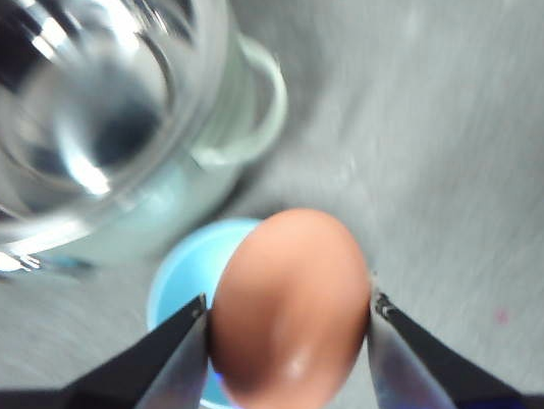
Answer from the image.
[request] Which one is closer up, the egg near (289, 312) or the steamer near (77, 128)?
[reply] the egg
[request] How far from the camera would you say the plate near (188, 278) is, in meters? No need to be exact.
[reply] 0.33 m
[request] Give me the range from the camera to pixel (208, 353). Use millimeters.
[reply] 120 mm
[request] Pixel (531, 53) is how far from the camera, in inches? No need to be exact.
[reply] 15 in
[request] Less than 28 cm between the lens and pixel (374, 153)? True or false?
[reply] false
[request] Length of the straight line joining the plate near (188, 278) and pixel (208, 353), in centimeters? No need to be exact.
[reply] 21 cm
